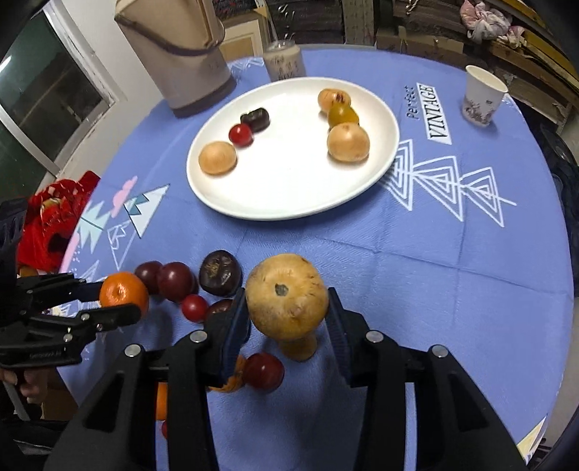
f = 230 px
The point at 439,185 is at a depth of 7.9 inches.
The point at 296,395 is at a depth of 5.9 inches.
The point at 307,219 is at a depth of 8.5 inches.
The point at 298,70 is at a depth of 11.7 inches.
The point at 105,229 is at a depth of 11.9 inches.
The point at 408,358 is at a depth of 2.6 inches.
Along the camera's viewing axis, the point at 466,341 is 5.2 inches out.
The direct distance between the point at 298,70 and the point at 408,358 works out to 15.4 inches.
